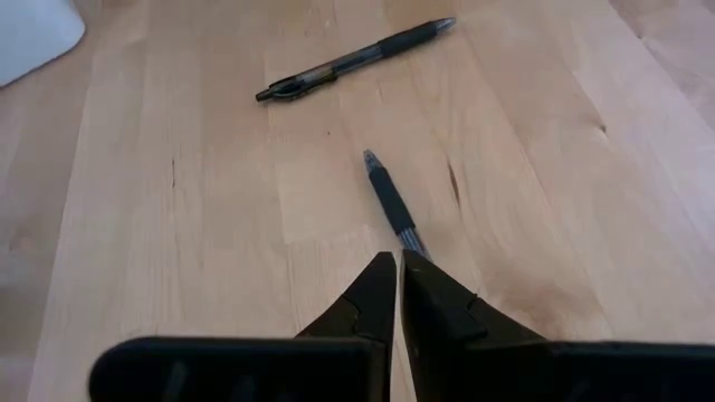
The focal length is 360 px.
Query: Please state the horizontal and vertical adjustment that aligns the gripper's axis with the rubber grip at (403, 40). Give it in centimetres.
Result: Right by 2 cm and up by 8 cm
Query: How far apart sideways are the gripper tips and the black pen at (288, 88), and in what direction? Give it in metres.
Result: Left by 0.06 m
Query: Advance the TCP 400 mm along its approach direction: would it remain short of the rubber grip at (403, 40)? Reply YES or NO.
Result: NO
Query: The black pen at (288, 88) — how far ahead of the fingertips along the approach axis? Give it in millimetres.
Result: 153 mm
